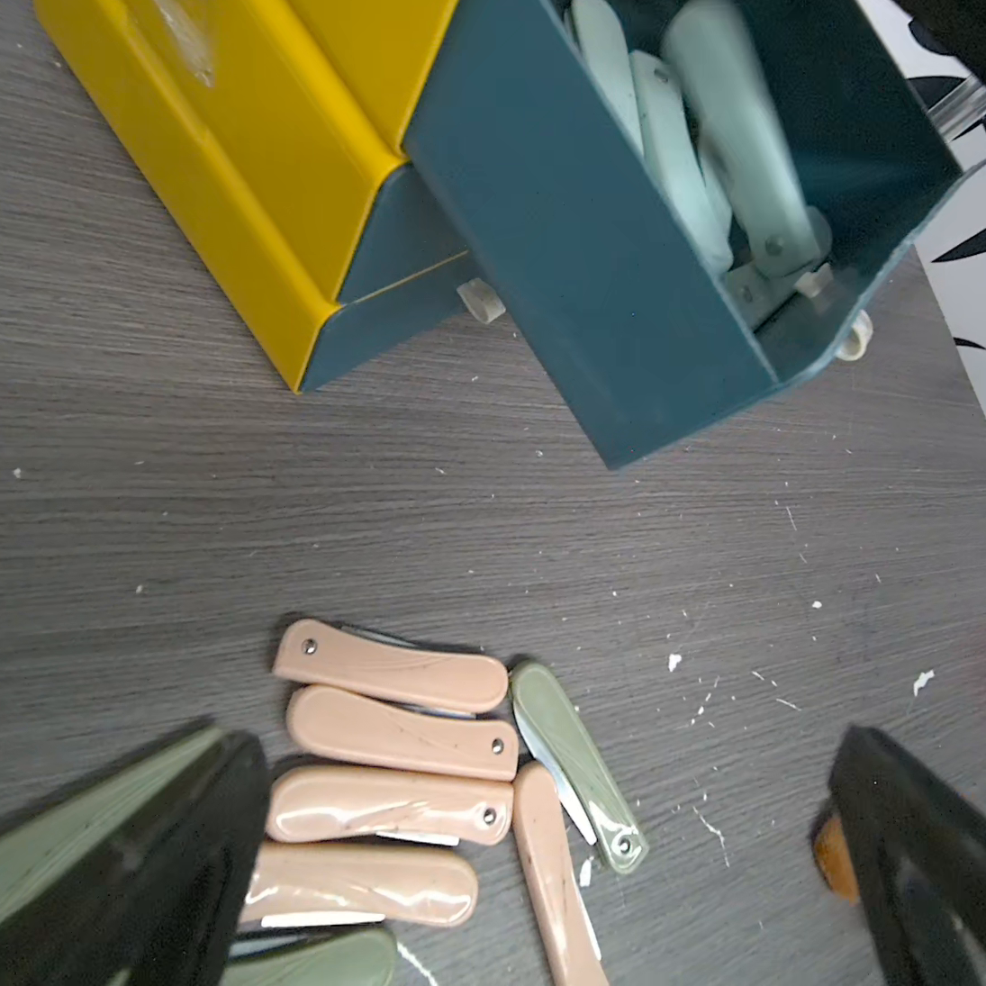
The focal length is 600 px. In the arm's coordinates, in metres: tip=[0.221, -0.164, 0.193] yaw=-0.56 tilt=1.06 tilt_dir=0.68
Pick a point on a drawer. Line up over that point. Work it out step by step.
Drawer: at (654, 357)
Where the gripper would land: (311, 773)
Gap right in the image: about 0.025 m
Gap up in the image: about 0.076 m
Image right, in the arm's axes = (cos(yaw), sin(yaw)) = (cos(-0.56), sin(-0.56)) = (0.847, -0.531)
Image up, in the arm's axes = (-sin(yaw), cos(yaw)) = (0.531, 0.847)
Move = gap right * image right + gap up * image up = 0.025 * (0.847, -0.531) + 0.076 * (0.531, 0.847) = (0.062, 0.051) m
Target = tip + move = (0.221, -0.164) + (0.062, 0.051) = (0.283, -0.113) m
Length of the move = sqrt(0.062^2 + 0.051^2) = 0.080 m
Already lined up (within 0.02 m)? 0.080 >= 0.02, so no
